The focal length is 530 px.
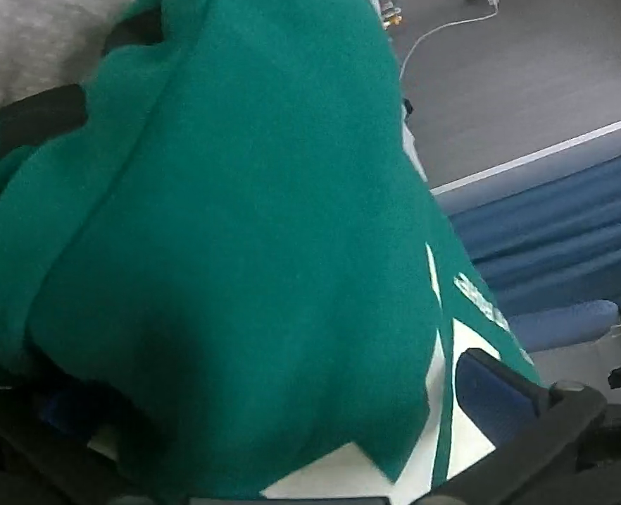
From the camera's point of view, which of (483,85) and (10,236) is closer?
(10,236)

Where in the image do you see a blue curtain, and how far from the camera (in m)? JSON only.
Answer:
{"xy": [571, 225], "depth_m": 1.901}

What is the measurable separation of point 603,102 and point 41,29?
133.0cm

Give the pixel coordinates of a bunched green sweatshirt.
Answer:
(234, 209)

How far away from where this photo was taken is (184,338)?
0.091 m

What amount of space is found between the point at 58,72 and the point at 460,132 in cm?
124.9

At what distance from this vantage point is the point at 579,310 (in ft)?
4.132

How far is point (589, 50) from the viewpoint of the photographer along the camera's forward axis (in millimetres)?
1143

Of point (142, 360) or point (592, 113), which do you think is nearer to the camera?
point (142, 360)

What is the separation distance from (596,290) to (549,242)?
0.273 meters

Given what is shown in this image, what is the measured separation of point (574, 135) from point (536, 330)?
0.524m

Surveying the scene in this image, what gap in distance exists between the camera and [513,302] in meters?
1.941

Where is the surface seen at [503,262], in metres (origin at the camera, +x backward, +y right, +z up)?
(-1.992, 0.770, -0.045)

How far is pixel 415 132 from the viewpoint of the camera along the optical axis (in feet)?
4.382

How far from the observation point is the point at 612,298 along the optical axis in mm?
1768

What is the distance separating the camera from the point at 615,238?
1.812 metres

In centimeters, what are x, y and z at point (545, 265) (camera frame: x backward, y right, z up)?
(-192.7, 92.9, -5.8)

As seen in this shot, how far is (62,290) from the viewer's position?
0.278 ft
